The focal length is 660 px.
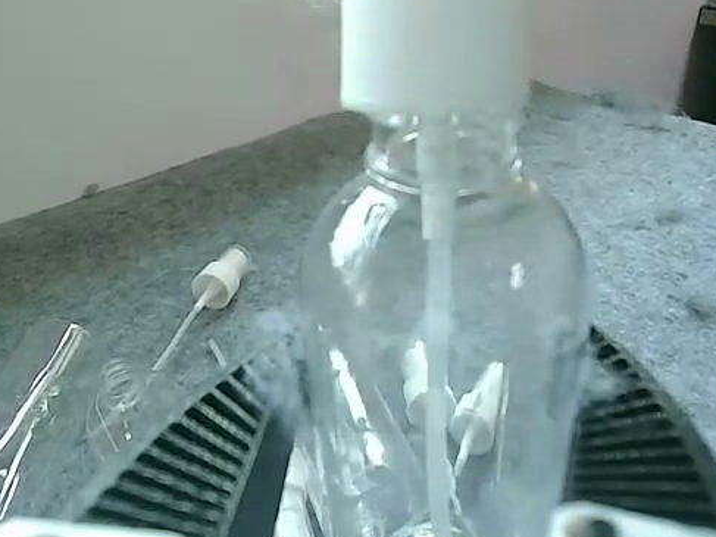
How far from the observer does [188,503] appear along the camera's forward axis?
0.298ft

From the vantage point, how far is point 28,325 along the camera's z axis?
0.358m

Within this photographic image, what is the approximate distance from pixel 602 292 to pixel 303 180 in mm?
234

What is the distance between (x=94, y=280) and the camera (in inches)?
15.54

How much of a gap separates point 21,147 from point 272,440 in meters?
0.417

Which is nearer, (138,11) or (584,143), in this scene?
(138,11)

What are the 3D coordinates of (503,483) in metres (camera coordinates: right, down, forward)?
(0.022, 0.033, 0.104)

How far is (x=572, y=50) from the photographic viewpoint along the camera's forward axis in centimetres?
86.6

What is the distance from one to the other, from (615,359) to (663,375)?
0.807ft

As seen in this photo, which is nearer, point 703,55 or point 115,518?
point 115,518

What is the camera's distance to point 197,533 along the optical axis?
0.284ft

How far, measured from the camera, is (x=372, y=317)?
107 millimetres

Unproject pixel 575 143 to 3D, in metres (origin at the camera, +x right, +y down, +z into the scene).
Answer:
(0.183, -0.106, 0.564)

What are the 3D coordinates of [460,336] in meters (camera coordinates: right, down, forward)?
(0.016, 0.010, 0.102)

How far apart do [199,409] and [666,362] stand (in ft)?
0.950

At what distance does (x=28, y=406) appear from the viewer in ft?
1.007

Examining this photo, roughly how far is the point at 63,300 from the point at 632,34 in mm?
884

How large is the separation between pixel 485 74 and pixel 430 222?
0.074ft

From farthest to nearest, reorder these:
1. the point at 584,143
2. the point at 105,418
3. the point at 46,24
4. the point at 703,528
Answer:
the point at 584,143 > the point at 46,24 > the point at 105,418 > the point at 703,528

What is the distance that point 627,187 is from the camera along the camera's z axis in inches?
19.56

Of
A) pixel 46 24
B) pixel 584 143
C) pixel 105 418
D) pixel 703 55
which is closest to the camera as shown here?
pixel 105 418

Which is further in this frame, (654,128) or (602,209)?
(654,128)

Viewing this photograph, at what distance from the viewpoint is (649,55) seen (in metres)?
1.015
